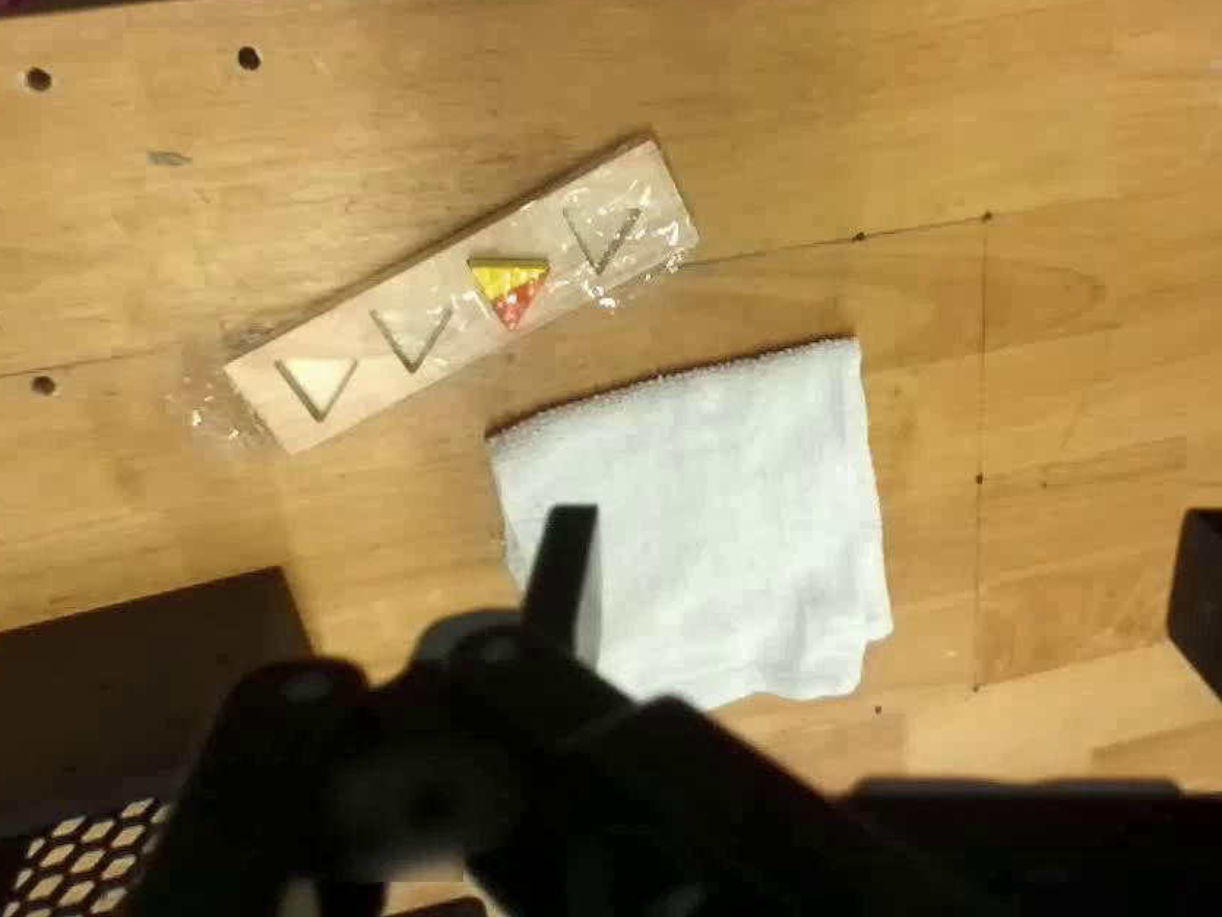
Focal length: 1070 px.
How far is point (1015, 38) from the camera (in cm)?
50.9
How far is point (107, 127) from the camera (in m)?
0.44
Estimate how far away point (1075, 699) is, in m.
0.70
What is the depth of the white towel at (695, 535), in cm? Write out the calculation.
Actual size ≈ 20.4 cm
Edge pixels: (508, 560), (879, 511)
Apparent size = √((879 - 508)² + (560 - 511)²) = 374 px
Depth = focal length · actual size / apparent size = 1070 · 20.4 / 374 = 58.4 cm
